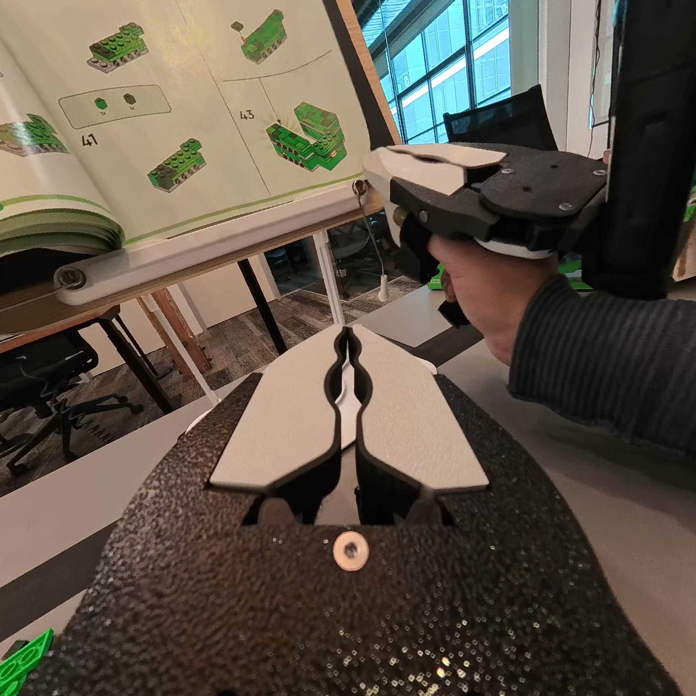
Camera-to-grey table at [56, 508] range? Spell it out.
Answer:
two hundred fifty-seven millimetres
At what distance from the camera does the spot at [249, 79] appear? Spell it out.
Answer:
two hundred three millimetres
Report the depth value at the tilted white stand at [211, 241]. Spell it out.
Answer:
one hundred seventy-nine millimetres
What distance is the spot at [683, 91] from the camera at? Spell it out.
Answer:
ninety millimetres
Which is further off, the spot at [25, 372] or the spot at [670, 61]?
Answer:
the spot at [25, 372]
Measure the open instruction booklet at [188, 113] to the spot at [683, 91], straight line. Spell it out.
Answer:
two hundred thirty-seven millimetres
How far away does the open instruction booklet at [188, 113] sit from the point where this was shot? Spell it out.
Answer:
one hundred eighty-six millimetres
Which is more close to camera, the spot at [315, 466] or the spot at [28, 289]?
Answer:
the spot at [315, 466]
